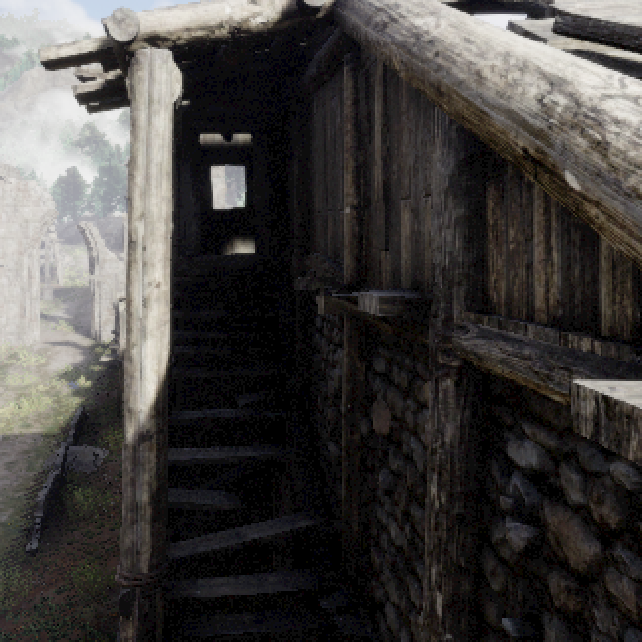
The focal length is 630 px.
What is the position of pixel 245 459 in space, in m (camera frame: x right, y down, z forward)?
(-0.99, 1.69, 8.17)

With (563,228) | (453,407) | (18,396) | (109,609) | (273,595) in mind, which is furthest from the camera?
(18,396)

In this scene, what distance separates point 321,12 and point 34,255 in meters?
32.5

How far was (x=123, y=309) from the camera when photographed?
2450 cm

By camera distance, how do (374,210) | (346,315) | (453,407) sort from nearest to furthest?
(453,407) → (374,210) → (346,315)

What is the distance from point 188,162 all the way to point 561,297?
8.28m

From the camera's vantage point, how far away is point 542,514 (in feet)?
10.5

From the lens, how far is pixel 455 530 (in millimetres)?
3899

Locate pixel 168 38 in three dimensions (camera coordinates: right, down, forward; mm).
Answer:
(-1480, -2751, 5726)

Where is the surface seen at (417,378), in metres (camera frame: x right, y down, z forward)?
(0.67, 0.39, 4.81)

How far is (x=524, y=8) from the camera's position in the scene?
231 inches

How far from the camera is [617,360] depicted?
2559 millimetres

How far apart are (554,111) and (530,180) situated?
1.72 ft

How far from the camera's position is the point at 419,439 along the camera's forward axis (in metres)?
4.81

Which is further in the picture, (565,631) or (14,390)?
(14,390)

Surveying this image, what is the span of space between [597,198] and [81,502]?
1816 centimetres

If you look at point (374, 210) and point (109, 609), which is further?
point (109, 609)

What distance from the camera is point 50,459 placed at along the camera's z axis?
21.1 meters

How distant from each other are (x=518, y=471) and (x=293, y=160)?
23.4 ft

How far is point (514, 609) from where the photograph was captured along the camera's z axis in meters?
3.47

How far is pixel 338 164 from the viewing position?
684 centimetres

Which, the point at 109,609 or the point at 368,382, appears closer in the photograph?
the point at 368,382

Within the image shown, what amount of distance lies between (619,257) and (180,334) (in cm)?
750
